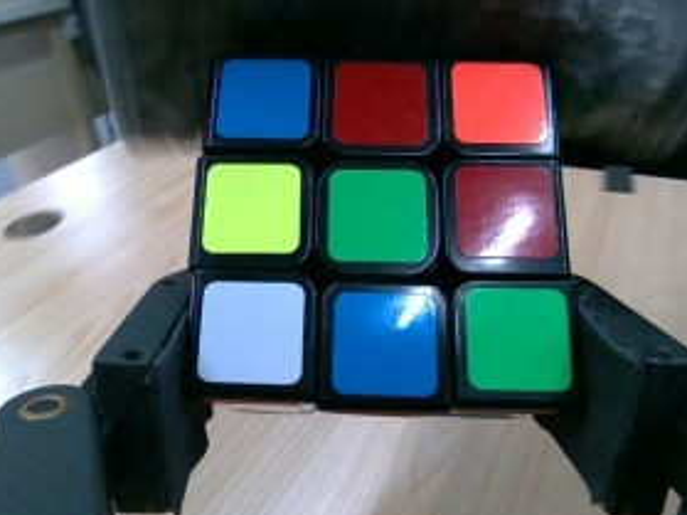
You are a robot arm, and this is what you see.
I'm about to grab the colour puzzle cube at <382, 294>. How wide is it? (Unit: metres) Close to 0.063 m.
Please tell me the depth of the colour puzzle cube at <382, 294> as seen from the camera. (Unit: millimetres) Estimated at 87 mm.
